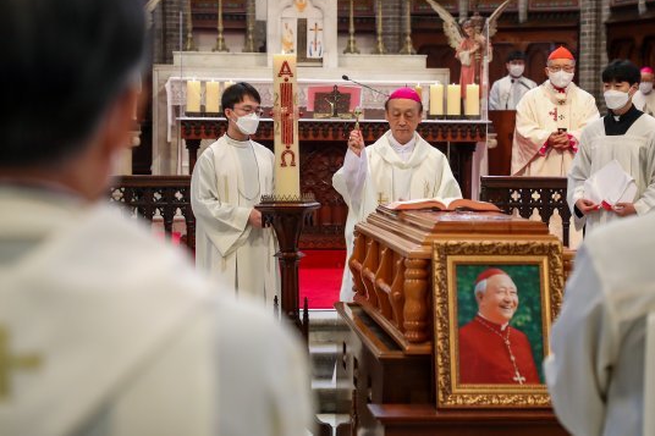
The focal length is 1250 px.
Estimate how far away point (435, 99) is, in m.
9.95
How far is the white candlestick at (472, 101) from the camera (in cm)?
992.2
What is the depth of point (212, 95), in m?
9.64
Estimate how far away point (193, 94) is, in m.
9.63
